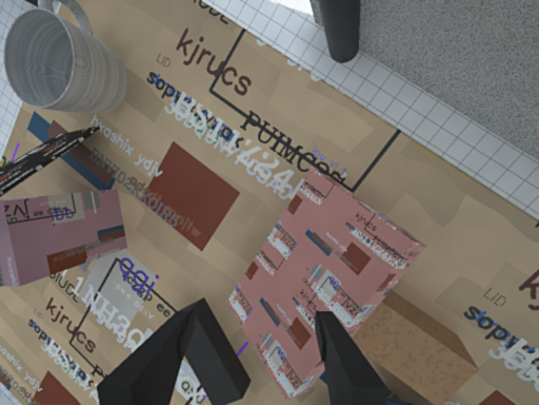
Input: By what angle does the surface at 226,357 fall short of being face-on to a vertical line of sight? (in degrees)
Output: 89
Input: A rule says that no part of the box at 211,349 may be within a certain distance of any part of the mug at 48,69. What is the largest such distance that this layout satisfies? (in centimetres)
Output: 21
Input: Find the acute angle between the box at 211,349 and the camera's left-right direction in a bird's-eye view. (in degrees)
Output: 58
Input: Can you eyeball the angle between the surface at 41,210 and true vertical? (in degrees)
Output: 0
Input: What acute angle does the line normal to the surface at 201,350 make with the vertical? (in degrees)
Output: 0
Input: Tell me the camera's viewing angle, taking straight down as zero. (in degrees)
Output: 18
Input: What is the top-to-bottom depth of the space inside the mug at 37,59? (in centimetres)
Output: 6
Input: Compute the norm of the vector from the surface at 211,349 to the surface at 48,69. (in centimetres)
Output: 31
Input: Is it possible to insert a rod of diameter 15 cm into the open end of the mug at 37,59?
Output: no
